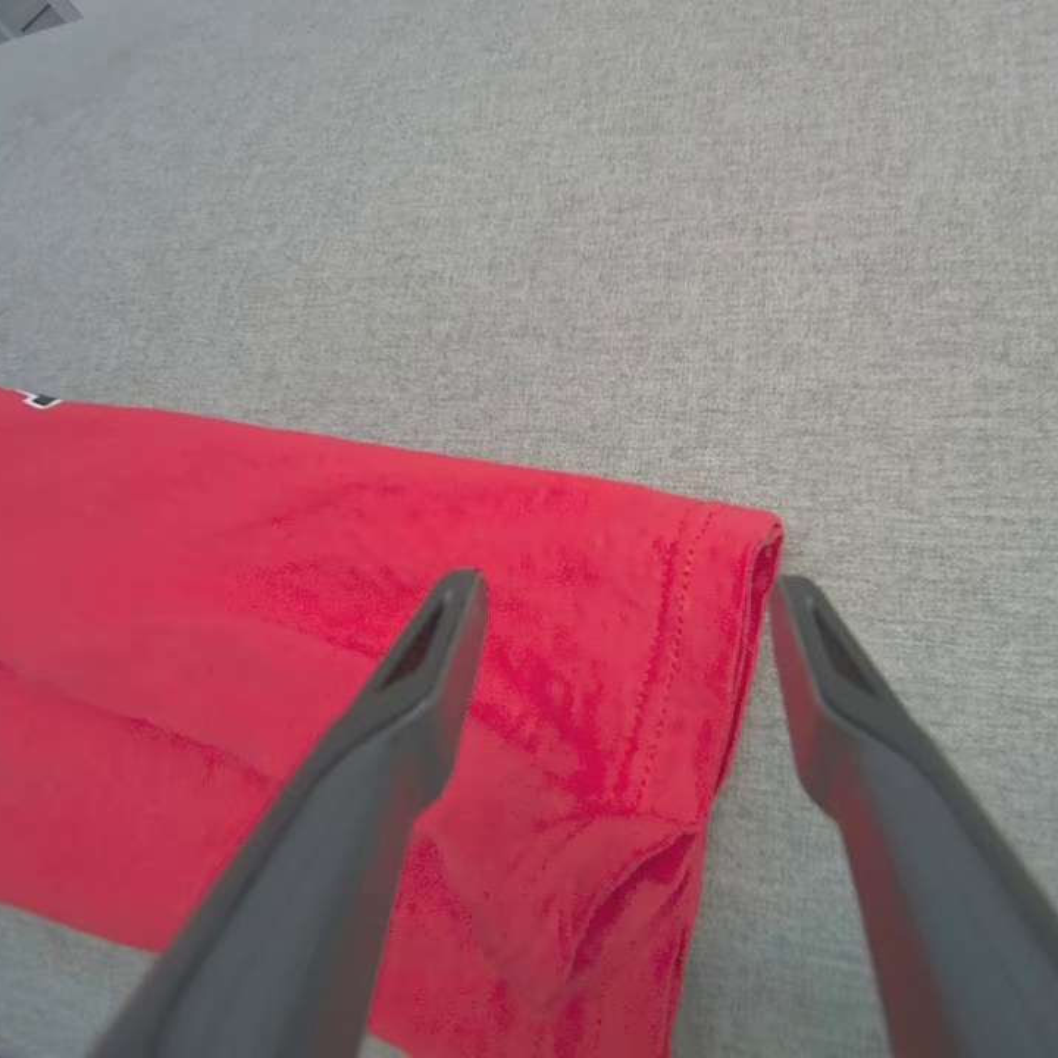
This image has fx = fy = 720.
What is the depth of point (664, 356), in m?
0.19
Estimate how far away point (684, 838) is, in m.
0.15
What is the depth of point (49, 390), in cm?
25.2
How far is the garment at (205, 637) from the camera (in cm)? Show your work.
Actual size ≈ 13.6 cm
Opposite edges: (144, 945), (248, 426)
Size in pixels = √((248 - 144)² + (945 - 426)²) = 529 px
Depth = focal length · actual size / size in pixels = 720 · 13.6 / 529 = 18.5 cm
